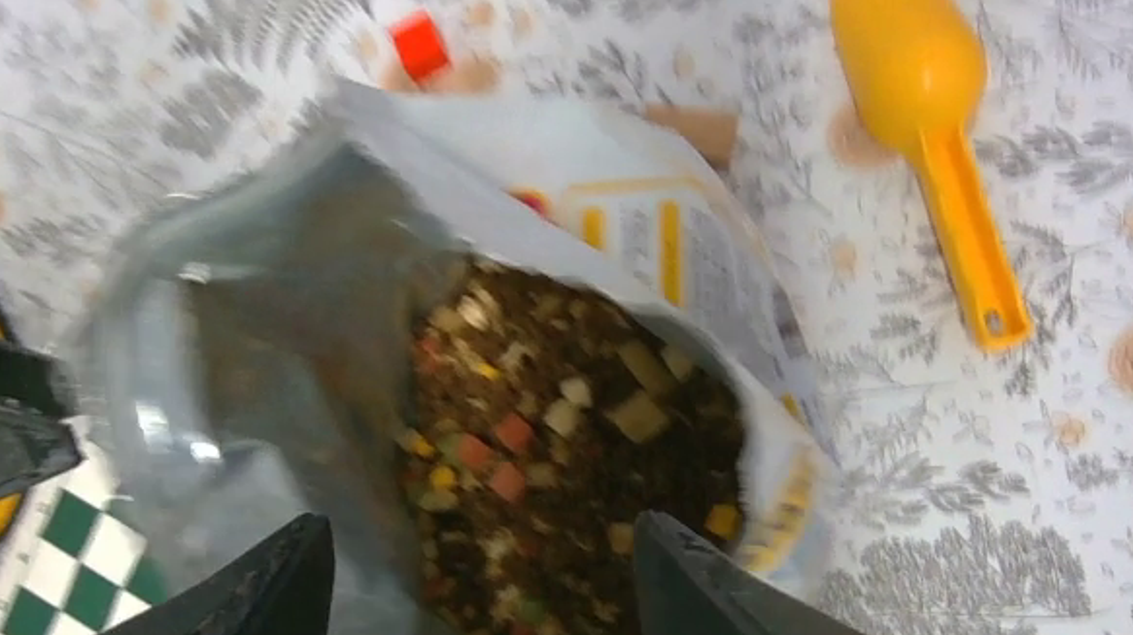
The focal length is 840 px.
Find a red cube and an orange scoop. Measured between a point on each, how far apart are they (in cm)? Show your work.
Red cube: pixel (422, 43), depth ≈ 48.6 cm
Orange scoop: pixel (927, 105), depth ≈ 41.4 cm
Offset in the image plane ≈ 26.4 cm
Depth offset = 48.6 - 41.4 = 7.2 cm
Total distance = √(offset in the image plane² + depth offset²) = √(26.4² + 7.2²) = 27.4 cm
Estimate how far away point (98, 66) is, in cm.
56.8
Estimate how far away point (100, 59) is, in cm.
56.7
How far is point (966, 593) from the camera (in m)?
0.432
